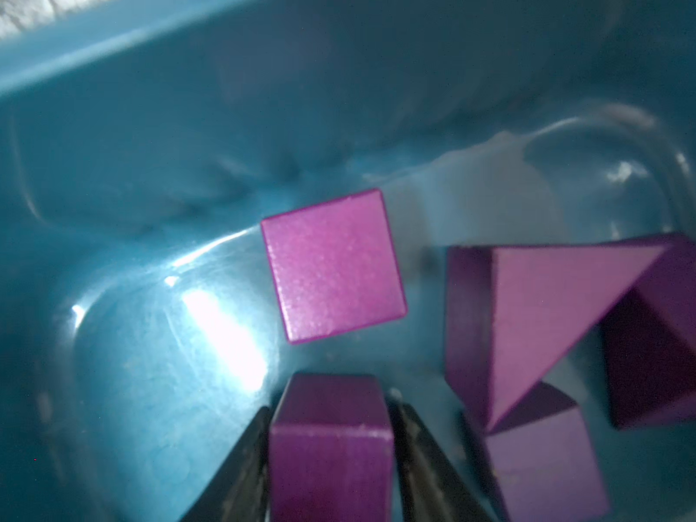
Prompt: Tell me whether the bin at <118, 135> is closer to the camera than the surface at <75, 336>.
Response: Yes.

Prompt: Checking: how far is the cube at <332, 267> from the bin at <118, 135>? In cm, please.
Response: I'd say 4.7cm.

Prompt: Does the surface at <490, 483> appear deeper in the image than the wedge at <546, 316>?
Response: Yes.

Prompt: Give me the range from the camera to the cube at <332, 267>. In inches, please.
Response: That's 2.6in.

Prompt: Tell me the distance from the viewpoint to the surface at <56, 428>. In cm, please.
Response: I'd say 9.6cm.

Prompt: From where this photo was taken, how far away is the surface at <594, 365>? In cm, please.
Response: Around 9.8cm.

